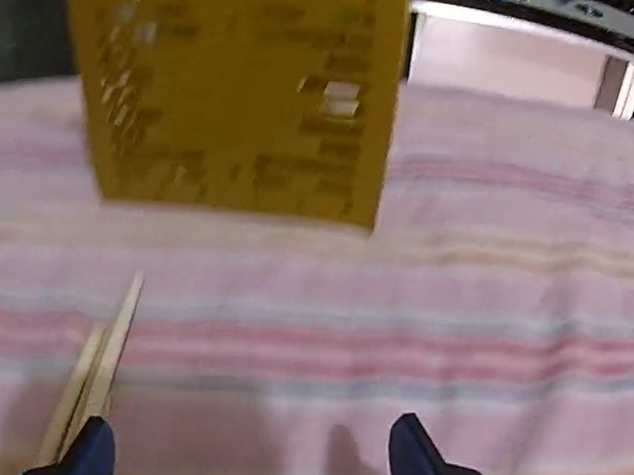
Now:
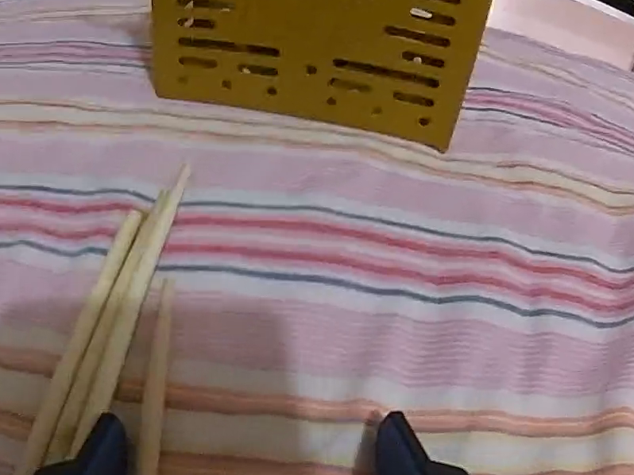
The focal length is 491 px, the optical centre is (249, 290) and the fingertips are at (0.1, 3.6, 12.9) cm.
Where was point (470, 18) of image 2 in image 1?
[380, 103]
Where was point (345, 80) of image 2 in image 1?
[269, 175]
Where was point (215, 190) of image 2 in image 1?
[153, 299]
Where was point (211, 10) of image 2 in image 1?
[140, 120]
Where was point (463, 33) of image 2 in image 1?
[375, 118]
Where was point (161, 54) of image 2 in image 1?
[100, 163]
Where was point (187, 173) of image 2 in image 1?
[137, 283]
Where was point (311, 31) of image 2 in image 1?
[233, 132]
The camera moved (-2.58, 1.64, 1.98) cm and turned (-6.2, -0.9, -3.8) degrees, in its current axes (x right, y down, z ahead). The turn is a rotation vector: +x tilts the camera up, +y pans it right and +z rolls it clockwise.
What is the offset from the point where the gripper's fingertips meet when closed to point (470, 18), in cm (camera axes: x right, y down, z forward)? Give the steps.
Same point in image 1: (380, 103)
Lens distortion: too large to triangulate
Depth by eye ≈ 16.8 cm
Right of the camera ≈ 9.3 cm
Down from the camera ≈ -11.4 cm
From the fingertips = (right, down, depth) - fingertips = (9.3, -11.4, 16.8) - (0.1, 3.6, 12.9) = (9.2, -15.0, 3.9) cm
If I closed now, would that point be between the fingertips? no
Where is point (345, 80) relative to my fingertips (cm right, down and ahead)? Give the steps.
Same point in image 1: (269, 175)
Lens distortion: too large to triangulate
Depth by eye ≈ 20.8 cm
Right of the camera ≈ 4.4 cm
Down from the camera ≈ -9.6 cm
From the fingertips = (right, down, depth) - fingertips = (4.4, -9.6, 20.8) - (0.1, 3.6, 12.9) = (4.3, -13.2, 7.9) cm
If I closed now, would that point be between the fingertips? no
